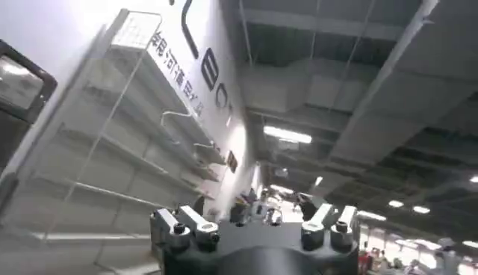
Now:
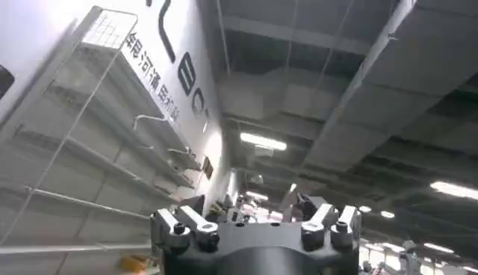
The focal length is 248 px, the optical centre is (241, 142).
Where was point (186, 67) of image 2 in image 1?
[209, 63]
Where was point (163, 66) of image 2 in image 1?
[187, 63]
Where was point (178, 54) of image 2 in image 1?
[201, 50]
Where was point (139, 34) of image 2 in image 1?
[163, 33]
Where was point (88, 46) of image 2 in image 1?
[117, 48]
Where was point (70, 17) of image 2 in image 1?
[99, 24]
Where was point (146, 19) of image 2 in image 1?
[170, 18]
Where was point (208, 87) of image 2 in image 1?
[231, 81]
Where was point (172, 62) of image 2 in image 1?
[196, 58]
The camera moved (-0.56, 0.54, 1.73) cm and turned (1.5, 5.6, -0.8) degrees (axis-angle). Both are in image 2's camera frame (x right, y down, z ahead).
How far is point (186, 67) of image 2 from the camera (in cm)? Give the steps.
Same point in image 1: (209, 63)
Lens distortion: small
Corrected for the turn = (209, 63) rotated by (-1.5, -5.6, 0.8) degrees = (185, 68)
Disparity in x = 185 - 186 = -1 px, too small to triangulate
Estimated depth ≈ 382.1 cm
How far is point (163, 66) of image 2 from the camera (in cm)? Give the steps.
Same point in image 1: (187, 63)
Lens distortion: small
Corrected for the turn = (187, 63) rotated by (-1.5, -5.6, 0.8) degrees = (163, 67)
Disparity in y = 67 - 66 = 1 px, too small to triangulate
Estimated depth ≈ 314.5 cm
